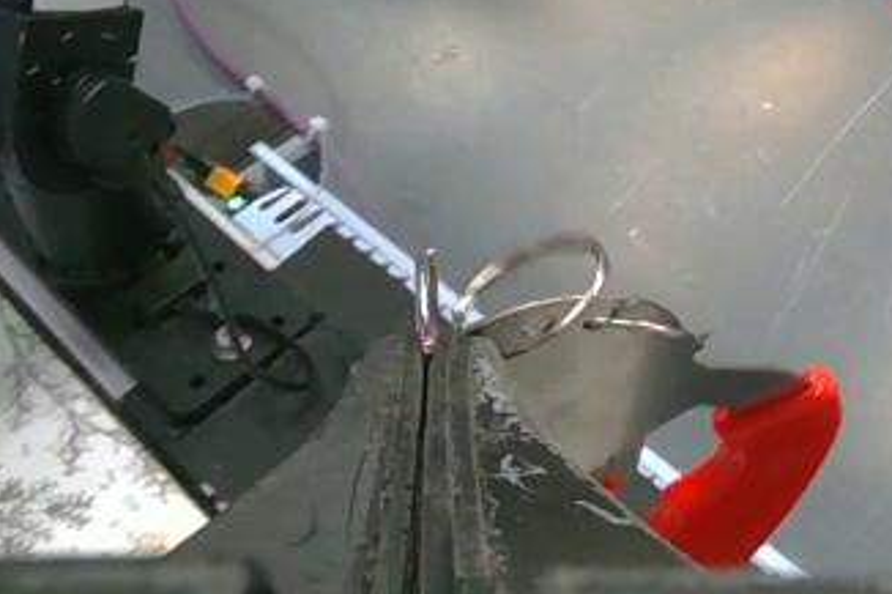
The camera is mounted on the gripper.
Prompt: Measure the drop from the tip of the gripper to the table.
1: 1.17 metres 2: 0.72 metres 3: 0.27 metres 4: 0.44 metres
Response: 3

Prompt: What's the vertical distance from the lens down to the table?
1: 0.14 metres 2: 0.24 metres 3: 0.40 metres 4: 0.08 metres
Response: 3

